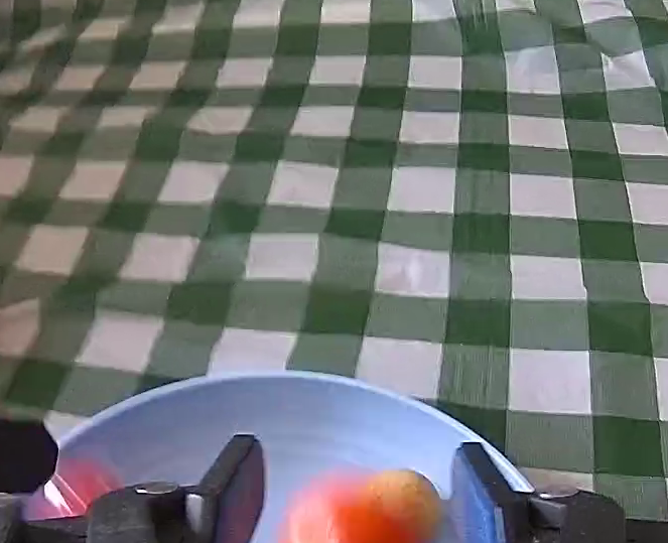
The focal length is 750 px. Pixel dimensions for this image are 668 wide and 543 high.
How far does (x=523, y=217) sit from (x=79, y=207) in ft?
0.762

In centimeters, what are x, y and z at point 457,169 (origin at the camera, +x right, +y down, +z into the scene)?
(6.4, -5.3, 38.7)

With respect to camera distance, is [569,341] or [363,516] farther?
[569,341]

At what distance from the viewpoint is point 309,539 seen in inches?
7.99

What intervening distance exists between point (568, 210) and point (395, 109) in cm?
12.6

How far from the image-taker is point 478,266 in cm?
33.6

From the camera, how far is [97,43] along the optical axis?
0.516 m

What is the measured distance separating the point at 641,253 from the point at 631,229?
0.67 inches

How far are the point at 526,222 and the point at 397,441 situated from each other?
0.492ft

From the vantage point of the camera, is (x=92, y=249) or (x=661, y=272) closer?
(x=661, y=272)

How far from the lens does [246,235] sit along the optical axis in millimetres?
364

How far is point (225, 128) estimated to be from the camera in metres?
0.429

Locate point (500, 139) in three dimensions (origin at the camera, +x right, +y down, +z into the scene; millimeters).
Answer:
(91, -73, 403)

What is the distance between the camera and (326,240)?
0.358 meters

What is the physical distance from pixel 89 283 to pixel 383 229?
143 millimetres

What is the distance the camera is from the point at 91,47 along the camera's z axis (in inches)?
20.24

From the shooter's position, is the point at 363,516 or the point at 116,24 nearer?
the point at 363,516

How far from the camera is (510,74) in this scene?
0.448 meters

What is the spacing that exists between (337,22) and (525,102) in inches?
5.56

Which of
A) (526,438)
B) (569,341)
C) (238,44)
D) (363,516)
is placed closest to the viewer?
(363,516)

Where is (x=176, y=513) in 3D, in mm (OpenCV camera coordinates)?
(-22, 33, 98)

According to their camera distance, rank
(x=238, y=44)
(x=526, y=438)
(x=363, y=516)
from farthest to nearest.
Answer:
(x=238, y=44), (x=526, y=438), (x=363, y=516)

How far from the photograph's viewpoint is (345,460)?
0.258m
